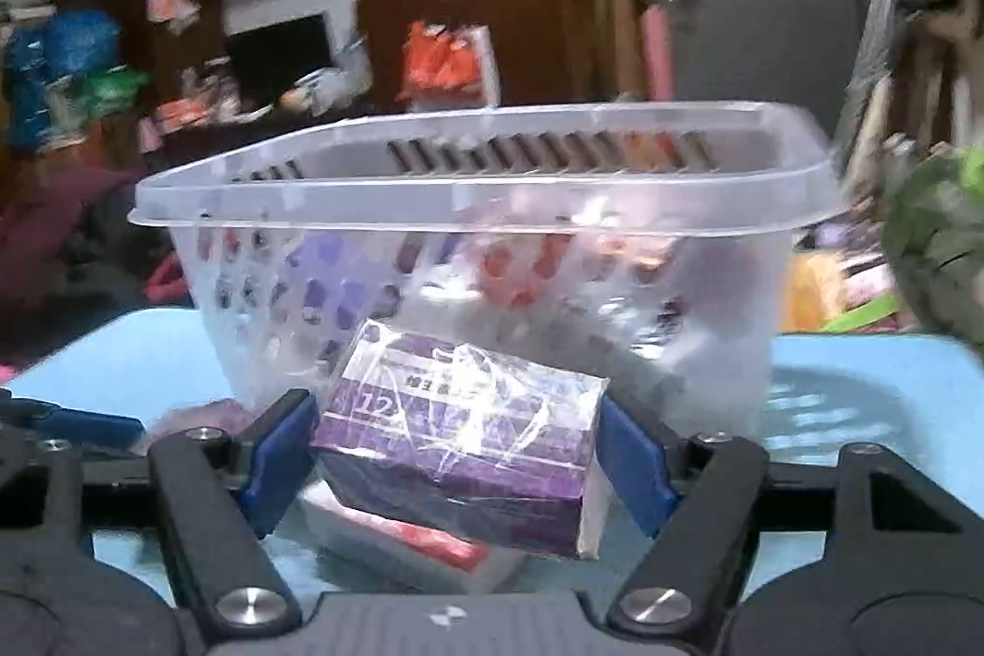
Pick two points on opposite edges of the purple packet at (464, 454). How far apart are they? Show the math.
Physical size ≈ 3.6 cm
Edge pixels: (445, 531), (491, 352)
Size in pixels = sqrt((491 - 445)^2 + (531 - 352)^2) = 185 px
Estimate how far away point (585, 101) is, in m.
2.434
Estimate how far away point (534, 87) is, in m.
2.365
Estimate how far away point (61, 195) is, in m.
1.175
